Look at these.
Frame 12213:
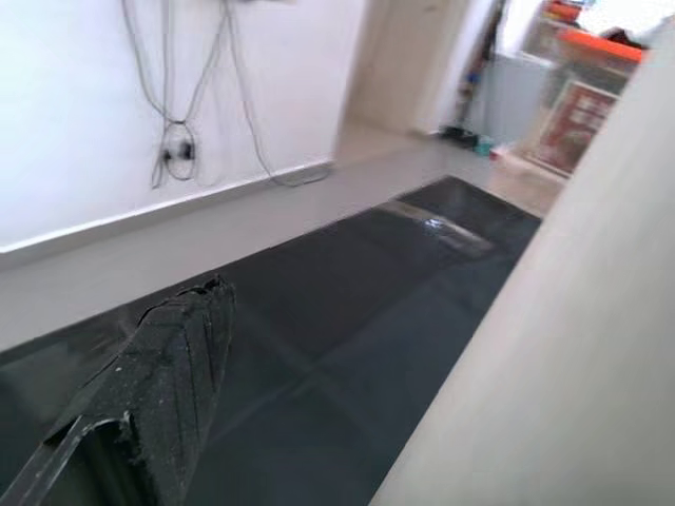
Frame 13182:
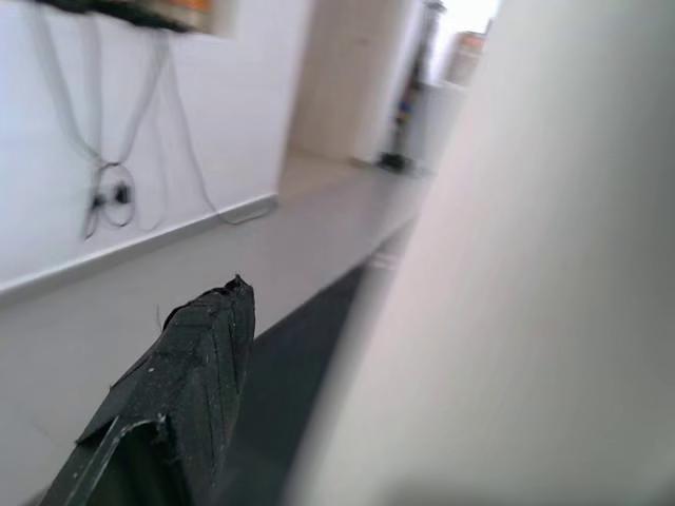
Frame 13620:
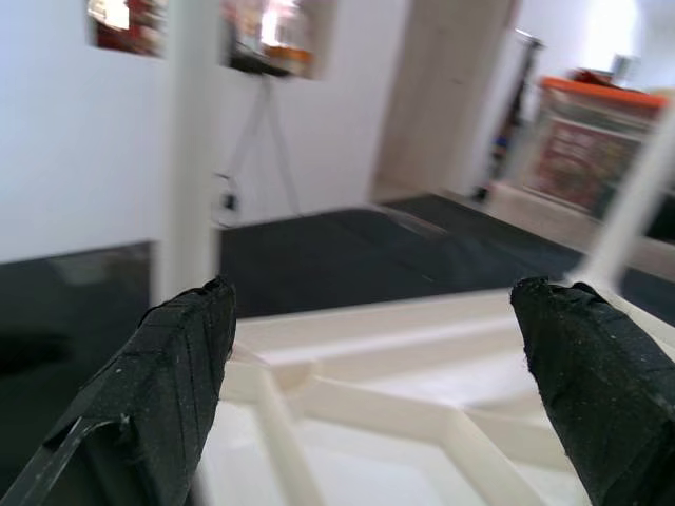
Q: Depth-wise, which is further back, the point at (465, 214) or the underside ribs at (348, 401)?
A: point at (465, 214)
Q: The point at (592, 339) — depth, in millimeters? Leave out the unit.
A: 74
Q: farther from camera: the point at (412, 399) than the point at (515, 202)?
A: No
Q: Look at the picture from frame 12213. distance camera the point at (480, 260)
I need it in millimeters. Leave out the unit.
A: 580
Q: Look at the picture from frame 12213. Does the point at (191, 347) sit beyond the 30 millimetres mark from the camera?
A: Yes
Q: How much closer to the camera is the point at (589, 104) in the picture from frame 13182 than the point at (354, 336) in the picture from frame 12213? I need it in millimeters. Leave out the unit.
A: 330
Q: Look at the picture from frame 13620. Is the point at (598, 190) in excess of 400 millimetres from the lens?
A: Yes
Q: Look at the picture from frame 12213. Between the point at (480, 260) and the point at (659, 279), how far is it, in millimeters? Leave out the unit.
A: 535
